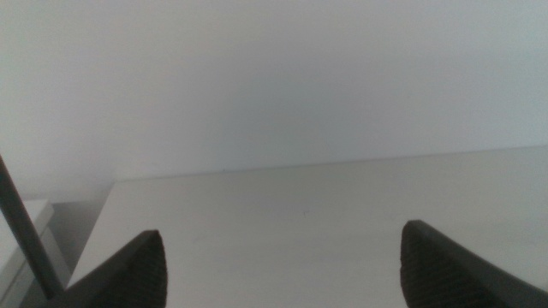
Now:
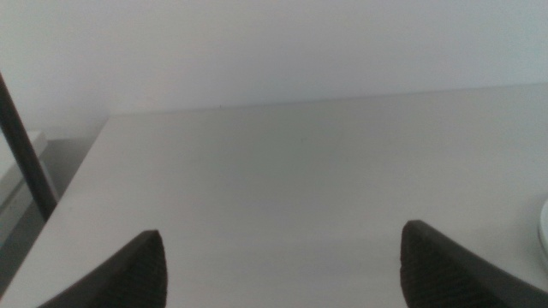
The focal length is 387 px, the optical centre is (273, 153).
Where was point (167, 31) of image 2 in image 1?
[172, 105]
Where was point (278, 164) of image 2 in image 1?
[282, 245]
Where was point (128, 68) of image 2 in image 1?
[133, 138]
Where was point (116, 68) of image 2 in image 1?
[122, 139]
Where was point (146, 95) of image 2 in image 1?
[152, 163]
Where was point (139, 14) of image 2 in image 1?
[146, 90]
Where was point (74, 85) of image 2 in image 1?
[81, 155]
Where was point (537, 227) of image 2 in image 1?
out of view
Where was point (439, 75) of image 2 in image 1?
[439, 139]
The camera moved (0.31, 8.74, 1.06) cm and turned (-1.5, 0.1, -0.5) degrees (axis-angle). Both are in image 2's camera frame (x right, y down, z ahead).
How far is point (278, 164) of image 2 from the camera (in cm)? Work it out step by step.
In image 1: (282, 245)
Lens distortion: small
Without the rotation = (282, 245) rotated by (1.5, -0.1, 0.5) degrees = (281, 234)
Shift in y = 234 − 164 = 70 px
Pixels from centre = 234 − 153 = 81 px
Depth = (focal length × move down − pixels from centre × move ahead) / shift = (387 × 8.74 − 81 × 1.06) / 70 = (3382.38 − 85.86) / 70 = 3296.52 / 70 = 47.1 cm
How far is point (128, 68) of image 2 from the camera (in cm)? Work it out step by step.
In image 1: (133, 138)
Lens distortion: small
Without the rotation = (133, 138) rotated by (1.5, -0.1, 0.5) degrees = (132, 127)
Shift in y = 127 − 68 = 59 px
Pixels from centre = 127 − 153 = -26 px
Depth = (focal length × move down − pixels from centre × move ahead) / shift = (387 × 8.74 − (-26) × 1.06) / 59 = (3382.38 − (-27.56)) / 59 = 3409.94 / 59 = 57.8 cm
